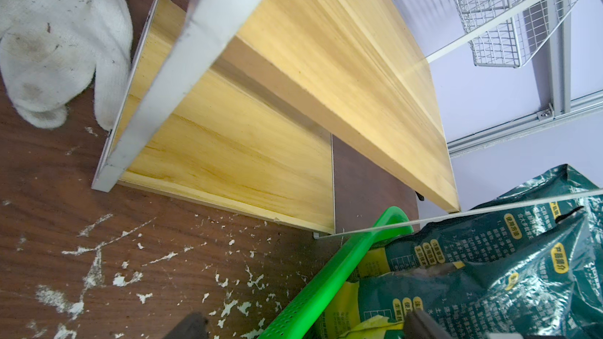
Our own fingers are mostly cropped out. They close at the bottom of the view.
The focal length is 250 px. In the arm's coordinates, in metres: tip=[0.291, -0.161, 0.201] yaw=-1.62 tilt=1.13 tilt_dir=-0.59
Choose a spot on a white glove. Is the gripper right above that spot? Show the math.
White glove: at (57, 17)
Spot straight below the gripper: (141, 312)
Offset right in the picture ≈ -0.119 m
Offset up in the picture ≈ 0.206 m
Picture right, in the arm's axes = (cos(yaw), sin(yaw)) = (cos(-1.62), sin(-1.62)) = (-0.049, -0.999)
Picture up, in the arm's axes = (-sin(yaw), cos(yaw)) = (0.999, -0.049)
Move = offset right * picture right + offset up * picture up = -0.119 * (-0.049, -0.999) + 0.206 * (0.999, -0.049) = (0.212, 0.109) m
Goal = tip + move = (0.291, -0.161) + (0.212, 0.109) = (0.503, -0.052) m
Distance to move = sqrt(0.212^2 + 0.109^2) = 0.238 m
Lined up (within 0.02 m)? 0.238 >= 0.02, so no
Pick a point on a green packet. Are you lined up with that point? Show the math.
Green packet: at (479, 238)
Spot straight below the gripper: (141, 312)
Offset right in the picture ≈ 0.248 m
Offset up in the picture ≈ 0.066 m
Picture right, in the arm's axes = (cos(yaw), sin(yaw)) = (cos(-1.62), sin(-1.62)) = (-0.049, -0.999)
Picture up, in the arm's axes = (-sin(yaw), cos(yaw)) = (0.999, -0.049)
Move = offset right * picture right + offset up * picture up = 0.248 * (-0.049, -0.999) + 0.066 * (0.999, -0.049) = (0.054, -0.251) m
Goal = tip + move = (0.291, -0.161) + (0.054, -0.251) = (0.345, -0.412) m
Distance to move = sqrt(0.054^2 + (-0.251)^2) = 0.257 m
Lined up (within 0.02 m)? 0.257 >= 0.02, so no
